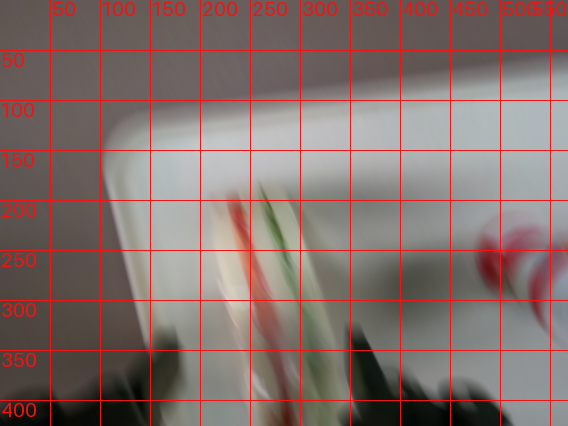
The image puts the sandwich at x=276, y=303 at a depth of 17.0 centimetres.
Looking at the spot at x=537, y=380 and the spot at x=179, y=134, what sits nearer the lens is the spot at x=179, y=134.
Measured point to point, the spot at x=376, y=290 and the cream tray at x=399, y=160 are 8.9 centimetres apart.
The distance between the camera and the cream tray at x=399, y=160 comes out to 21.7 centimetres.
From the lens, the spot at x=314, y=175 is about 21.9 centimetres away.
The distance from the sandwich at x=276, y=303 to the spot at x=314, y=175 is 8.8 centimetres.
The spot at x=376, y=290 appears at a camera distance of 23.5 centimetres.
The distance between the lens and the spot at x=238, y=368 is 24.9 centimetres.
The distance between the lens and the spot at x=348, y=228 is 22.6 centimetres.
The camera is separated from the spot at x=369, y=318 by 23.9 centimetres.
